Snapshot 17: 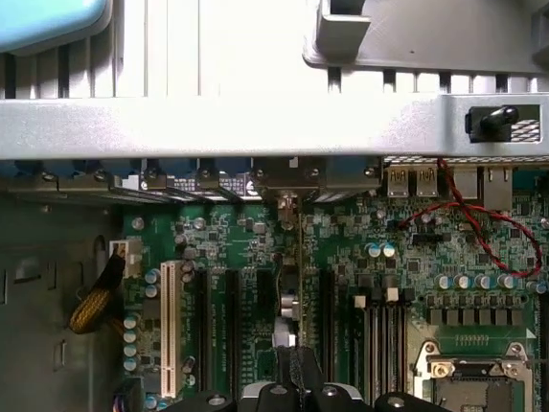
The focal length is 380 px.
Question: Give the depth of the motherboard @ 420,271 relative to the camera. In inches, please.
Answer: The camera depth at the motherboard @ 420,271 is 9.8 inches.

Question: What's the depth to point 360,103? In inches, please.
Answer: From the lens, point 360,103 is about 4.0 inches away.

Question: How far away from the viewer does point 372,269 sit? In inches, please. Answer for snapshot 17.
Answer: Looking through the camera, point 372,269 is about 9.9 inches away.

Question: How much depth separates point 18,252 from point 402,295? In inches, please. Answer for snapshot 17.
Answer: The extra depth of point 402,295 over point 18,252 is 2.9 inches.

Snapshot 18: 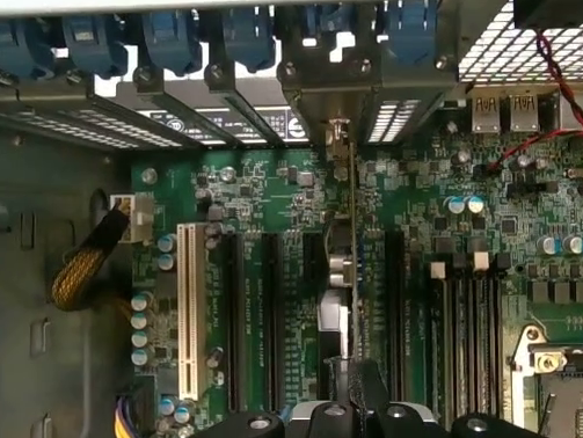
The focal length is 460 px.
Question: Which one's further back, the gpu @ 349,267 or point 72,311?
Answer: Checking the gpu @ 349,267 against point 72,311, the farther from the camera turns out to be point 72,311.

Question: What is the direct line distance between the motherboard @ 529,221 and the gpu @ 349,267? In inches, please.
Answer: Between the motherboard @ 529,221 and the gpu @ 349,267, the distance is 4.5 inches.

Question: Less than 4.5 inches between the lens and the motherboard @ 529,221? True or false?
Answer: False

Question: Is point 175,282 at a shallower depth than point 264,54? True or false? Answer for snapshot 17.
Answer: True

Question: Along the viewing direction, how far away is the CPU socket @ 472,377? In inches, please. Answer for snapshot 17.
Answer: Relative to the camera, the CPU socket @ 472,377 sits at a depth of 9.6 inches.

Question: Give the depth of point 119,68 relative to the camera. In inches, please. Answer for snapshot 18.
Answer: Point 119,68 lies at roughly 4.9 inches from the camera.

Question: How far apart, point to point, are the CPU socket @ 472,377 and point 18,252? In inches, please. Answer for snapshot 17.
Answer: The vector from the CPU socket @ 472,377 to point 18,252 has a length of 10.7 inches.

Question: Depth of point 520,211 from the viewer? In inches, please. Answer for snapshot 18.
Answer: The depth of point 520,211 is 8.7 inches.

